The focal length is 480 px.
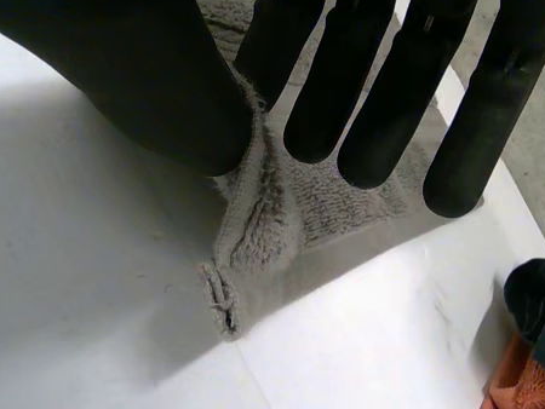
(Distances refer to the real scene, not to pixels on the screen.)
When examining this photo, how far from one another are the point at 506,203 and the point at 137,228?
1.560 ft

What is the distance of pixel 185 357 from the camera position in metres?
0.16

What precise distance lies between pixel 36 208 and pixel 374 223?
0.18 meters

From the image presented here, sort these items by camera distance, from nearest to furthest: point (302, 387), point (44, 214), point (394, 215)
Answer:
point (44, 214) → point (302, 387) → point (394, 215)

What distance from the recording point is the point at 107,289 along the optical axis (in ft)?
0.48

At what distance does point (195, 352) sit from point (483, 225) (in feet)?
1.13

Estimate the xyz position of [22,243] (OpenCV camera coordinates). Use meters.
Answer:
(-0.069, 0.011, 0.136)

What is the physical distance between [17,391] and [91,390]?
1.8cm

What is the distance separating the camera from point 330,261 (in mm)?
230

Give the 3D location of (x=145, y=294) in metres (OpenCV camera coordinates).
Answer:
(-0.040, 0.029, 0.156)

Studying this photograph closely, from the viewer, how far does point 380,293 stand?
25.1 cm

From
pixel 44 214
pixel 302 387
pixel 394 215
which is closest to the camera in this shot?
pixel 44 214

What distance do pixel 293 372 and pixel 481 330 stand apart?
0.19 m

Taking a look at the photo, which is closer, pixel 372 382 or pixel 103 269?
pixel 103 269

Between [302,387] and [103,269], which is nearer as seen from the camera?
[103,269]

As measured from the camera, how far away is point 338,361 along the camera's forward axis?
0.20m

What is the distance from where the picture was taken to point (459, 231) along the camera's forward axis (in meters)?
0.37

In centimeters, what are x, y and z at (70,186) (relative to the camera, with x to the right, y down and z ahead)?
(-6.3, -0.6, 15.3)

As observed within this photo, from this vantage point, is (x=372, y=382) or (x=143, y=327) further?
(x=372, y=382)

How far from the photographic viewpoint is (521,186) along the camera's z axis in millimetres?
602

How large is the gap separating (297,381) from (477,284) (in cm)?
21.9

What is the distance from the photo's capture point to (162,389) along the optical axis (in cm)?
14.6

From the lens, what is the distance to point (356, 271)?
0.24m
